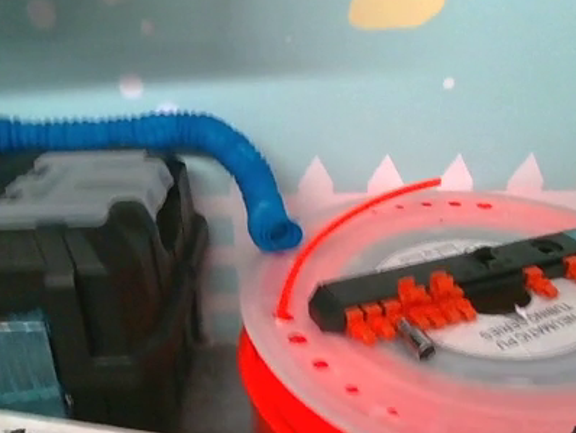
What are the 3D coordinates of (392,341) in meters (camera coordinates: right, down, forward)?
(0.057, 0.068, 0.303)

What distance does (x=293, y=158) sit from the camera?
1.573 feet

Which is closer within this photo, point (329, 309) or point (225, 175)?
point (329, 309)

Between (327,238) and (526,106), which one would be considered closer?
(327,238)

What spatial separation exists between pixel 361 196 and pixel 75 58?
25.6 centimetres

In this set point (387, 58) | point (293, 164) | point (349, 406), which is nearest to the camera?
point (349, 406)

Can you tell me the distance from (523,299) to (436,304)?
2.38 inches

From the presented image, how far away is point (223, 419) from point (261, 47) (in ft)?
0.937

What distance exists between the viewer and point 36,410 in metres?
0.318

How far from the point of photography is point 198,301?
503mm

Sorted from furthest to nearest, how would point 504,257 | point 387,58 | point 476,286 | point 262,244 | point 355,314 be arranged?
point 387,58 → point 262,244 → point 504,257 → point 476,286 → point 355,314

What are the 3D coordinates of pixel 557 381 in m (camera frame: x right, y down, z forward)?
(0.133, 0.081, 0.272)

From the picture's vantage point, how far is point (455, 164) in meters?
0.479

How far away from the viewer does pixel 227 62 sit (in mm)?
446

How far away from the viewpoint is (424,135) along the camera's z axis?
0.468 meters

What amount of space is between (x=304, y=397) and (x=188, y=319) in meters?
0.198

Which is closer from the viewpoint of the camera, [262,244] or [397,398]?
[397,398]

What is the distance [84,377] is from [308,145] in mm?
258

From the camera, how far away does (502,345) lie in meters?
0.301

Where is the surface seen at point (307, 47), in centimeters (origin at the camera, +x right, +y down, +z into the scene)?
(1.5, -12.8, 43.9)

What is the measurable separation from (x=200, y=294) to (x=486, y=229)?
26.1 cm

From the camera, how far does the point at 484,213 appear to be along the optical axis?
446 mm

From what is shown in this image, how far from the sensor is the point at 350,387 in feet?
0.887
